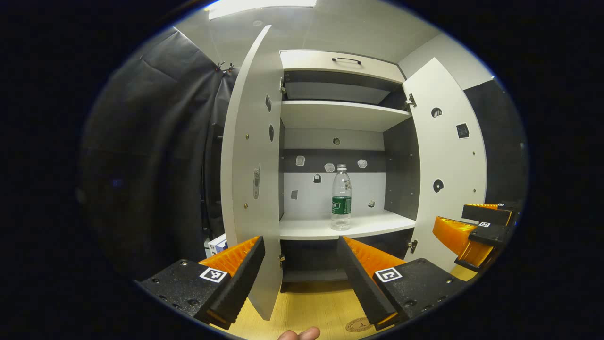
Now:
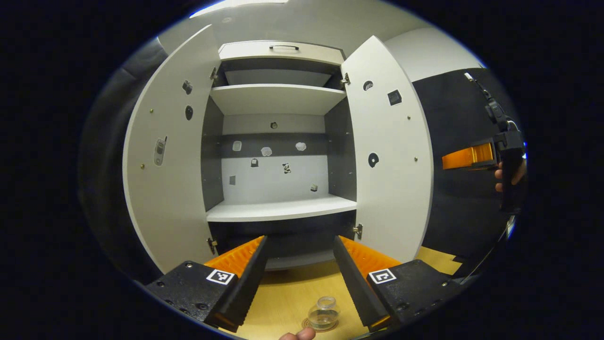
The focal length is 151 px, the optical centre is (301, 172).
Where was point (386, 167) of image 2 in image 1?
[449, 194]
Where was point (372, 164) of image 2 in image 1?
[436, 190]
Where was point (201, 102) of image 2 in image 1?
[277, 120]
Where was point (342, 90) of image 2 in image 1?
[407, 112]
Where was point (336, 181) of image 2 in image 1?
[394, 198]
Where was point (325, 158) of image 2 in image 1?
[383, 176]
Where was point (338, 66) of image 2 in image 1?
[399, 84]
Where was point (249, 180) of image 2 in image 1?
[311, 195]
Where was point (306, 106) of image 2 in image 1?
[369, 123]
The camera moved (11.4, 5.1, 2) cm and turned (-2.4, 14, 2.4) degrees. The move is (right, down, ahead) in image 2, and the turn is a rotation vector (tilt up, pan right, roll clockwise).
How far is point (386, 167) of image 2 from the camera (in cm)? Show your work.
Same point in image 1: (449, 194)
Lens distortion: too large to triangulate
Depth ≈ 31.6 cm
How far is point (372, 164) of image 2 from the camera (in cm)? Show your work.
Same point in image 1: (436, 190)
Lens distortion: too large to triangulate
Depth ≈ 36.7 cm
